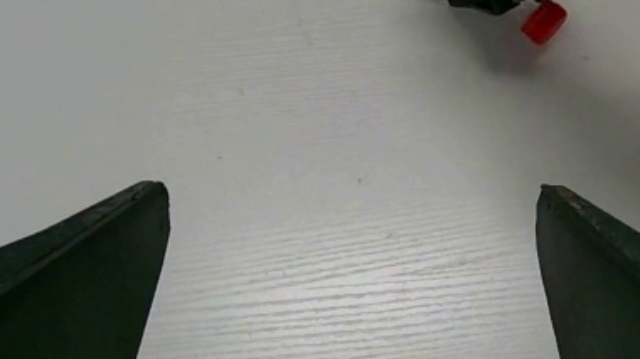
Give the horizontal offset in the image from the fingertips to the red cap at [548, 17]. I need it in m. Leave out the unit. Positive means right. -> +0.129
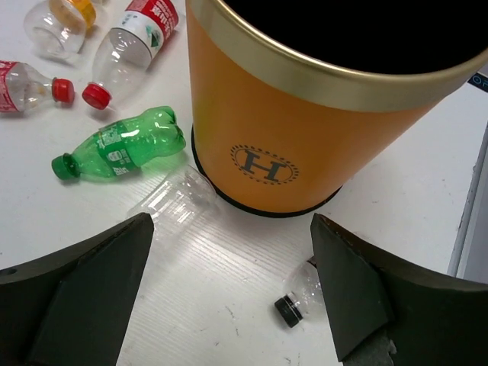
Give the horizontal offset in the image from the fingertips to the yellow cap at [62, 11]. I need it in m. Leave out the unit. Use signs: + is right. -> -0.251
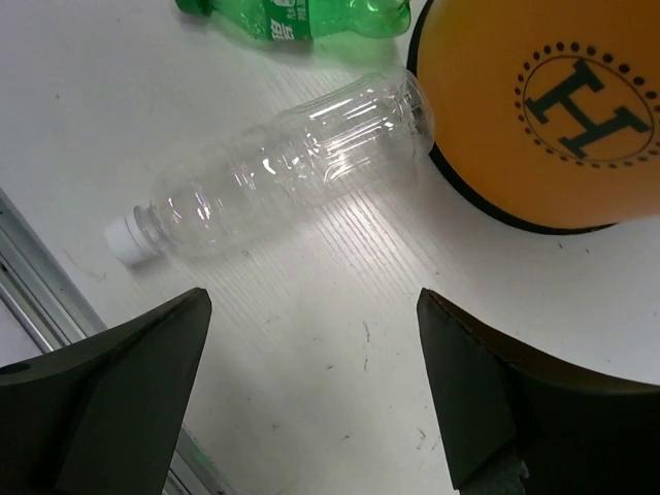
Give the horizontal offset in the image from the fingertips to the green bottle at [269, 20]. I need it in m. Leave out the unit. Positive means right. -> -0.035
